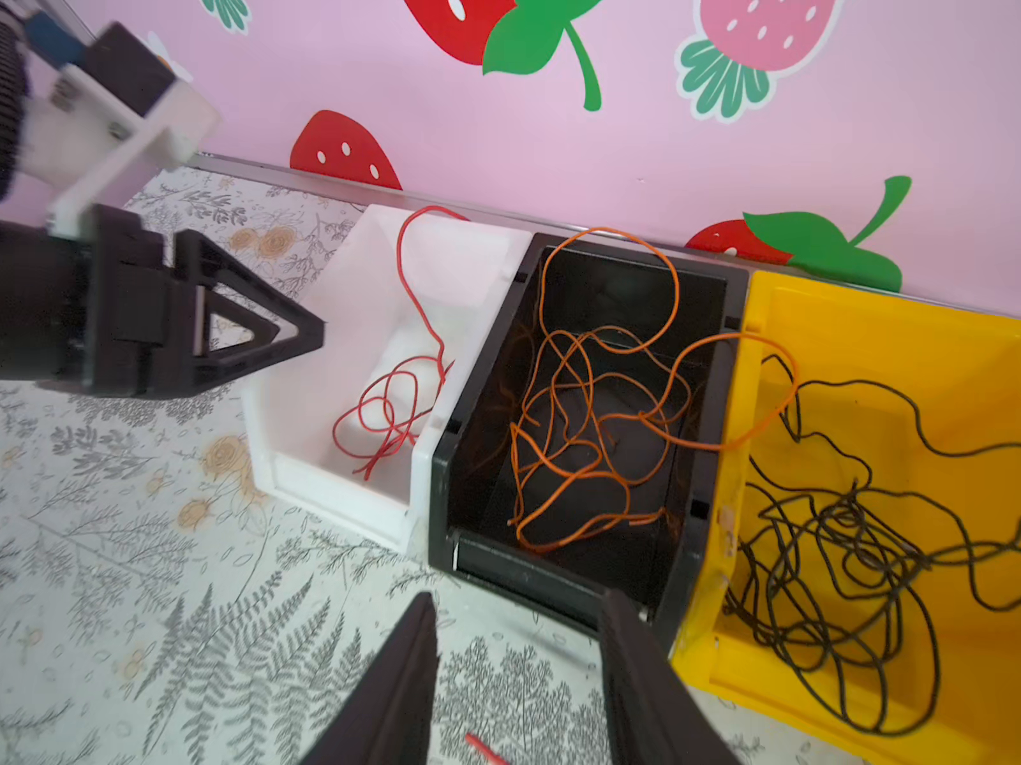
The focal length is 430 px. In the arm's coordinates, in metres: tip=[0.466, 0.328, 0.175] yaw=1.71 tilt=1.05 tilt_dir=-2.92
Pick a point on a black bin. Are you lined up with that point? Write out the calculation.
Black bin: pixel (510, 569)
Spot straight below the gripper: (556, 649)
Error right in the image ≈ -0.018 m
Error up in the image ≈ 0.030 m
Image right, in the arm's axes = (cos(yaw), sin(yaw)) = (cos(1.71), sin(1.71)) = (-0.139, 0.990)
Image up, in the arm's axes = (-sin(yaw), cos(yaw)) = (-0.990, -0.139)
Move = error right × image right + error up × image up = -0.018 × (-0.139, 0.990) + 0.030 × (-0.990, -0.139) = (-0.027, -0.022) m
New position = tip + move = (0.466, 0.328) + (-0.027, -0.022) = (0.439, 0.306) m
Length of the move = √((-0.027)² + (-0.022)²) = 0.035 m
Lined up (within 0.02 m)? 0.035 ≥ 0.02, so no
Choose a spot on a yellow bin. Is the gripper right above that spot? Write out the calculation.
Yellow bin: pixel (1006, 370)
Spot straight below the gripper: (556, 649)
Error right in the image ≈ 0.211 m
Error up in the image ≈ 0.096 m
Image right, in the arm's axes = (cos(yaw), sin(yaw)) = (cos(1.71), sin(1.71)) = (-0.139, 0.990)
Image up, in the arm's axes = (-sin(yaw), cos(yaw)) = (-0.990, -0.139)
Move = error right × image right + error up × image up = 0.211 × (-0.139, 0.990) + 0.096 × (-0.990, -0.139) = (-0.124, 0.196) m
New position = tip + move = (0.466, 0.328) + (-0.124, 0.196) = (0.342, 0.524) m
Length of the move = √((-0.124)² + 0.196²) = 0.232 m
Lined up (within 0.02 m)? 0.232 ≥ 0.02, so no
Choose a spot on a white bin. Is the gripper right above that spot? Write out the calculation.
White bin: pixel (337, 489)
Spot straight below the gripper: (556, 649)
Error right in the image ≈ -0.114 m
Error up in the image ≈ 0.071 m
Image right, in the arm's axes = (cos(yaw), sin(yaw)) = (cos(1.71), sin(1.71)) = (-0.139, 0.990)
Image up, in the arm's axes = (-sin(yaw), cos(yaw)) = (-0.990, -0.139)
Move = error right × image right + error up × image up = -0.114 × (-0.139, 0.990) + 0.071 × (-0.990, -0.139) = (-0.054, -0.123) m
New position = tip + move = (0.466, 0.328) + (-0.054, -0.123) = (0.412, 0.205) m
Length of the move = √((-0.054)² + (-0.123)²) = 0.134 m
Lined up (within 0.02 m)? 0.134 ≥ 0.02, so no
